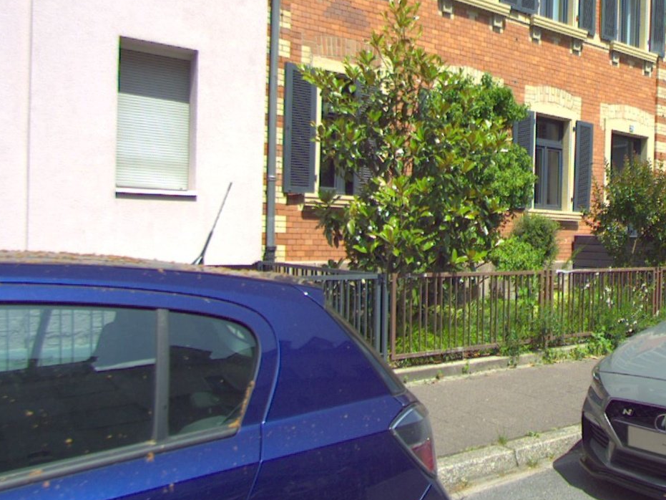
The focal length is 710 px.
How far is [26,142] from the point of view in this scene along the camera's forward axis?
7.89 m

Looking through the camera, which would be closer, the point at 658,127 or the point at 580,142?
the point at 580,142

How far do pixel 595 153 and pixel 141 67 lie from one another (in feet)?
26.8

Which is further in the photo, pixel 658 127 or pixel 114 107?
pixel 658 127

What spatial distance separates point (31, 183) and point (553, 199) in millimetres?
8579

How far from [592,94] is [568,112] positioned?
803 millimetres

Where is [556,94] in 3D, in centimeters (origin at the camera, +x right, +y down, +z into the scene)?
(394, -265, 1209)

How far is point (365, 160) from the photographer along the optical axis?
7.55 m

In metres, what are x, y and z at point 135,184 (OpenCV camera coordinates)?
(-2.23, -0.73, 8.63)

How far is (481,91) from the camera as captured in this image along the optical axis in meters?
7.43

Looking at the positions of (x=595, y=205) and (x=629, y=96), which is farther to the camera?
(x=629, y=96)

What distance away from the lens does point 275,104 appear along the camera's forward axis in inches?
360

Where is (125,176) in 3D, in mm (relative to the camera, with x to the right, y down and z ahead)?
(-2330, -814, 8601)

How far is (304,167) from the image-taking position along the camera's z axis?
31.0 feet

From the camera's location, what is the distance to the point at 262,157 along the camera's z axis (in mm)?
9129

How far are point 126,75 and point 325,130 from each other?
98.3 inches

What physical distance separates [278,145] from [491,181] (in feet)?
9.07

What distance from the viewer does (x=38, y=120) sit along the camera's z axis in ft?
25.8

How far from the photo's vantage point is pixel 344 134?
23.8 feet

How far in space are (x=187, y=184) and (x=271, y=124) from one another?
4.05ft

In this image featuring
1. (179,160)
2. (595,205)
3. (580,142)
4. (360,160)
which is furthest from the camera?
(580,142)

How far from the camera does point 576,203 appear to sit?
1235 cm

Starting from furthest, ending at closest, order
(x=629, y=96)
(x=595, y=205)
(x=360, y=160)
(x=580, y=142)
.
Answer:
(x=629, y=96) → (x=580, y=142) → (x=595, y=205) → (x=360, y=160)
